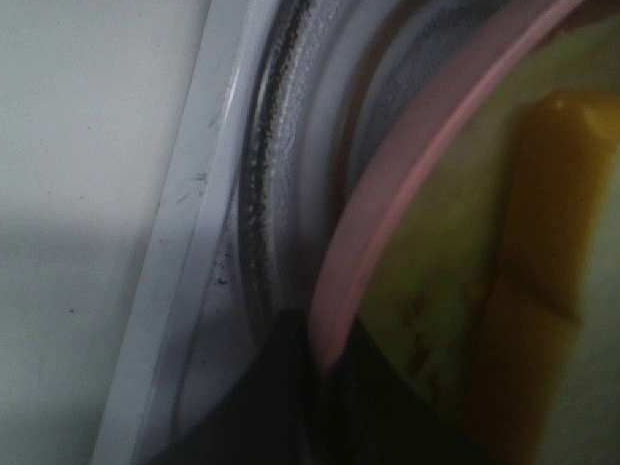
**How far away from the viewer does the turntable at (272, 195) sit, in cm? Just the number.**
14.0

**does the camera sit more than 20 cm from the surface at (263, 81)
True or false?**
False.

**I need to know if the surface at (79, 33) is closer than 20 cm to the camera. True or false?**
True.

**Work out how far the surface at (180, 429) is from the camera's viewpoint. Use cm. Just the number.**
14.6

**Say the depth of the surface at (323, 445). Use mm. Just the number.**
104

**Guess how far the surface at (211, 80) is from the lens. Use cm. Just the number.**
14.5

